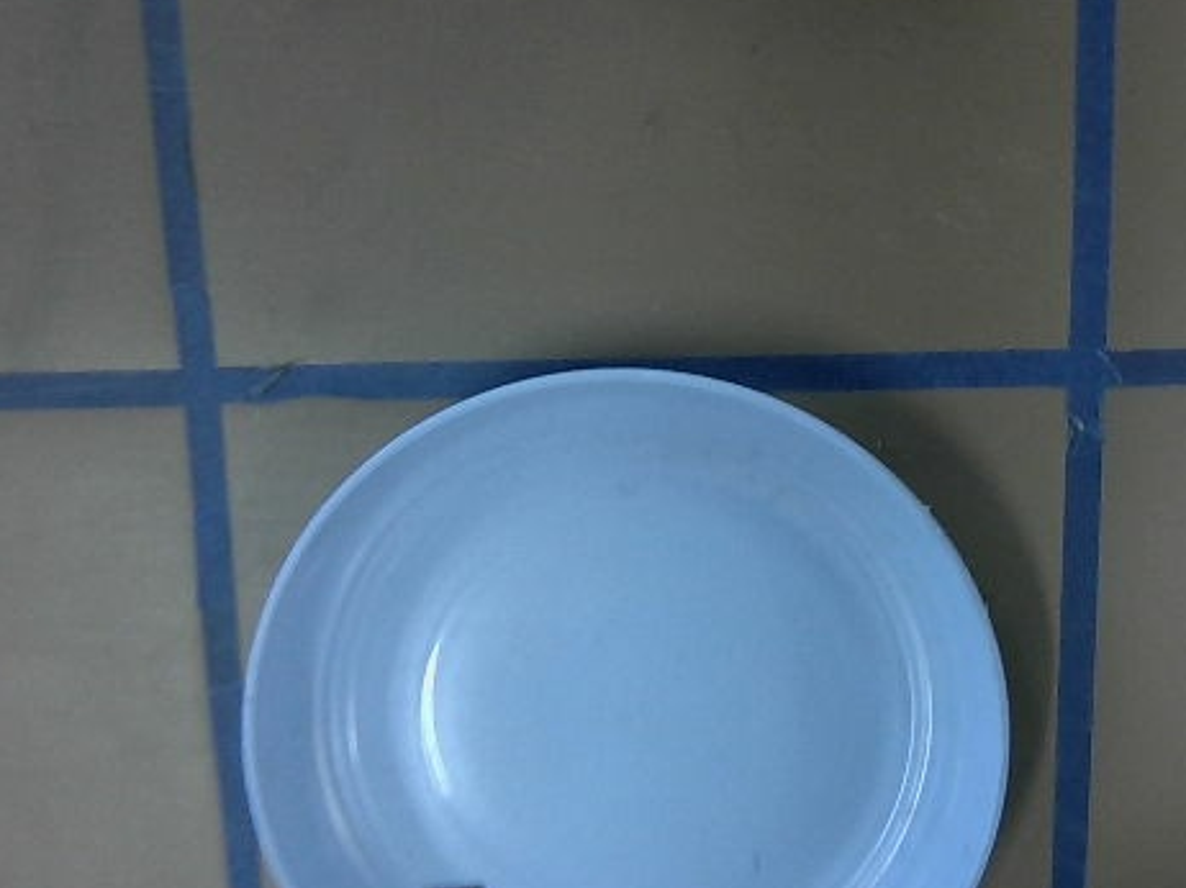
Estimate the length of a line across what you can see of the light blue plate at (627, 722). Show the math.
Real size ≈ 20.1 cm
Edge pixels: (242, 730), (1007, 730)
Apparent size = 1007 - 242 = 765 px
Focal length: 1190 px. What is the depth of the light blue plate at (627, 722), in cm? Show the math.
Depth = focal length × real size / apparent size = 1190 × 20.1 / 765 = 31.3 cm
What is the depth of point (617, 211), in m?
0.310
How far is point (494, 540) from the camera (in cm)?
31.9
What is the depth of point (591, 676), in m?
0.327
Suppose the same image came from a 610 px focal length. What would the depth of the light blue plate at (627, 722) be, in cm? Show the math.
Depth = focal length × real size / apparent size = 610 × 20.1 / 765 = 16.0 cm
